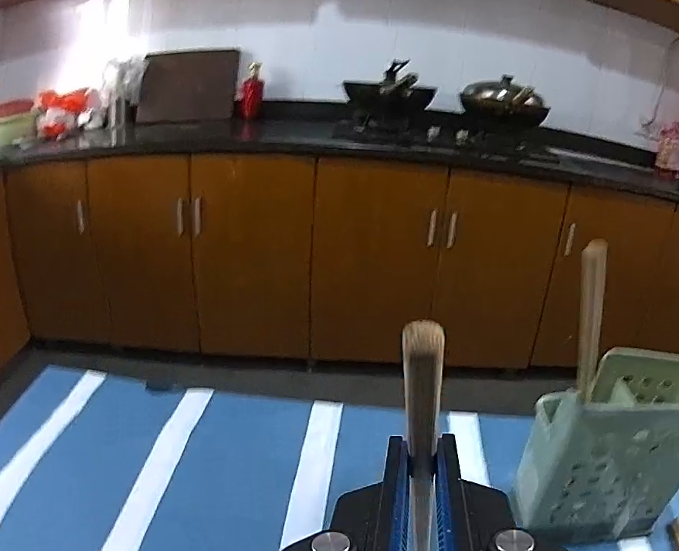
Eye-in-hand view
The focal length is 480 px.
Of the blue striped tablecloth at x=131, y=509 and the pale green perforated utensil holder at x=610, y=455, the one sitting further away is the blue striped tablecloth.
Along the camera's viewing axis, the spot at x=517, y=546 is 0.07 metres out.
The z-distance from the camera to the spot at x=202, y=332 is 1.56 metres.
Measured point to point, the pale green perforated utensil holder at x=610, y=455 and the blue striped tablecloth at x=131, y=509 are 0.35 metres apart.
